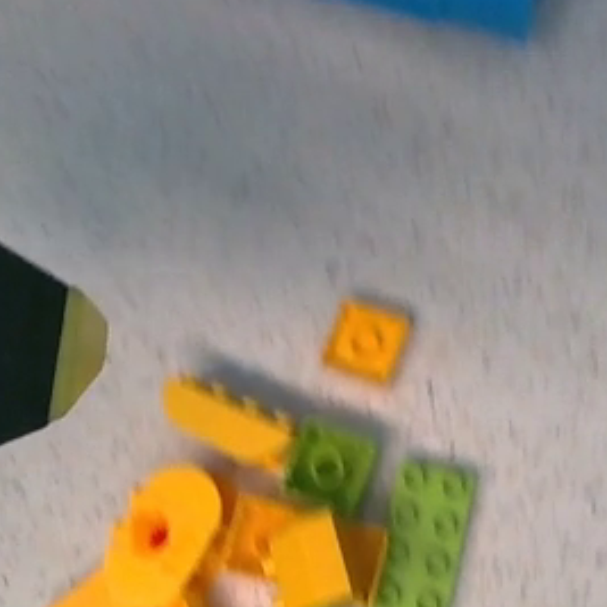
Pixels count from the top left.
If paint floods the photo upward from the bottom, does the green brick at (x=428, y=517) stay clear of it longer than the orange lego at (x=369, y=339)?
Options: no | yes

no

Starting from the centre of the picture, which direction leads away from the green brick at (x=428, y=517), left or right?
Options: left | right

left

